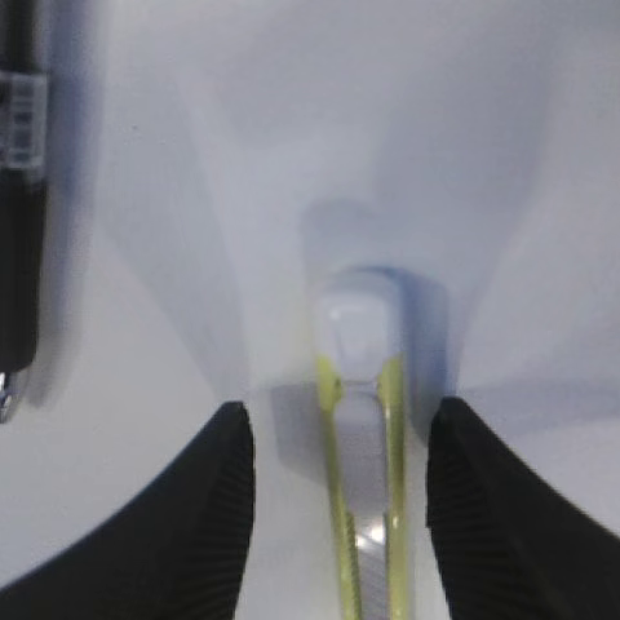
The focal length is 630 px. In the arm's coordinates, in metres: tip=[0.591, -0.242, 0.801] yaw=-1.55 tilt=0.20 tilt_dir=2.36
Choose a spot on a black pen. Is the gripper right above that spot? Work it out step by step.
Black pen: pixel (9, 32)
Going straight down, the gripper lands at: (337, 418)
Error right in the picture ≈ -0.049 m
Error up in the picture ≈ 0.067 m
Picture right, in the arm's axes = (cos(yaw), sin(yaw)) = (cos(-1.55), sin(-1.55)) = (0.021, -1.000)
Picture up, in the arm's axes = (-sin(yaw), cos(yaw)) = (1.000, 0.021)
Move = error right × picture right + error up × picture up = -0.049 × (0.021, -1.000) + 0.067 × (1.000, 0.021) = (0.066, 0.050) m
Target = tip + move = (0.591, -0.242) + (0.066, 0.050) = (0.657, -0.192) m
Distance to move = √(0.066² + 0.050²) = 0.083 m
Lined up (within 0.02 m)? 0.083 ≥ 0.02, so no
